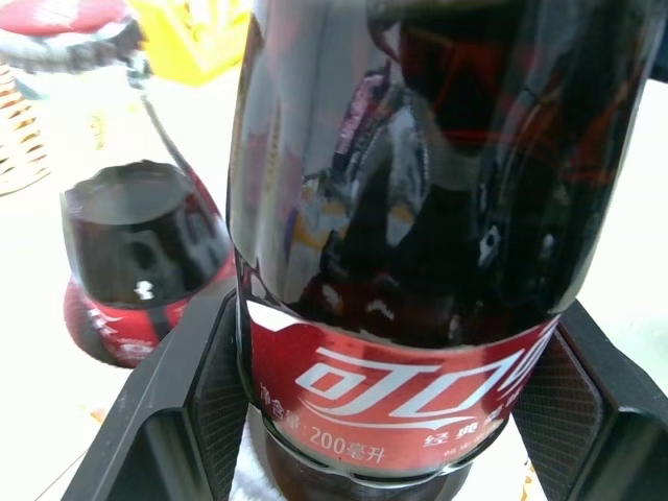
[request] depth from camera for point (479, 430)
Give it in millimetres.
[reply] 65 millimetres
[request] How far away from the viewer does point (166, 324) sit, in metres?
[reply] 0.130 metres
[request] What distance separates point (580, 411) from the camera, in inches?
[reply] 2.4 inches
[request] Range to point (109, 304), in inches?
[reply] 5.0 inches
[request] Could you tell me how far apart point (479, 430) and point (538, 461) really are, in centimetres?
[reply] 1.7 centimetres
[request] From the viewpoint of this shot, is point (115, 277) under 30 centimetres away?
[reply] yes
